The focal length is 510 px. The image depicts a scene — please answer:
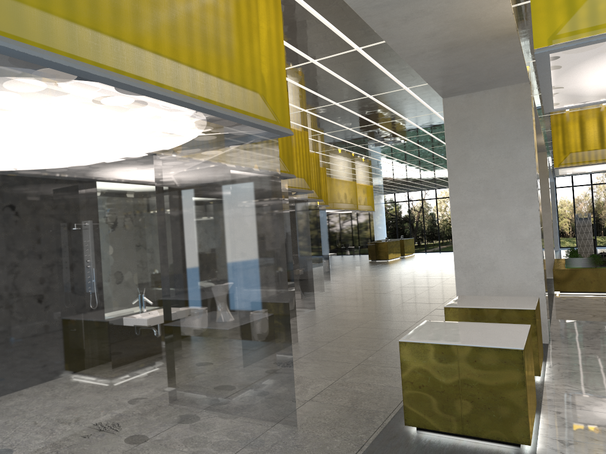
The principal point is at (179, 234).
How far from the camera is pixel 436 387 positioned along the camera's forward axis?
6003 millimetres

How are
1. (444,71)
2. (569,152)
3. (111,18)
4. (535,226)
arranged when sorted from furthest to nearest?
(569,152) → (535,226) → (444,71) → (111,18)

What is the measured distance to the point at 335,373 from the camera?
9.02 meters

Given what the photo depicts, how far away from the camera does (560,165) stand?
1634 centimetres

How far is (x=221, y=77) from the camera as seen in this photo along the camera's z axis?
5405 millimetres

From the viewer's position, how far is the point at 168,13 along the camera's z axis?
4728 mm

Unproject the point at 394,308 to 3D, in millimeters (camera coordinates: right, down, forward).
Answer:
(6702, 2327, 15827)

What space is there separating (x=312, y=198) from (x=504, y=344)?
1533 centimetres

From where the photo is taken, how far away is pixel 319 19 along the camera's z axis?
7982 mm

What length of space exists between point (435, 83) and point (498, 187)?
8.86ft

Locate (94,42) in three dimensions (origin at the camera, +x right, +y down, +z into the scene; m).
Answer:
(-0.66, -1.50, 3.94)

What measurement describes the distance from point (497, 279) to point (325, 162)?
47.4 ft

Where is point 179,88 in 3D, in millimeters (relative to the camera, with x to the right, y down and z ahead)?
(-7, -1382, 4784)

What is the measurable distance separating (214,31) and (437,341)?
4425 mm

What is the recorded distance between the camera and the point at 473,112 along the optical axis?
10937mm

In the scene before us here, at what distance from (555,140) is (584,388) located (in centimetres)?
1213

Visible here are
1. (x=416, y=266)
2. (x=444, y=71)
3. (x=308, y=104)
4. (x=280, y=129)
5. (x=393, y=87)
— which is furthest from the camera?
(x=416, y=266)

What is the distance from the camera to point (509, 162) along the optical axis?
10568 mm

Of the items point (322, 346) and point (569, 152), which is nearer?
point (322, 346)

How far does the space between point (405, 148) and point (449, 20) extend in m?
15.8

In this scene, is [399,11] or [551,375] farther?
[551,375]

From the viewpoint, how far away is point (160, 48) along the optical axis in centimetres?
460

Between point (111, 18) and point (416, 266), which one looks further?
point (416, 266)
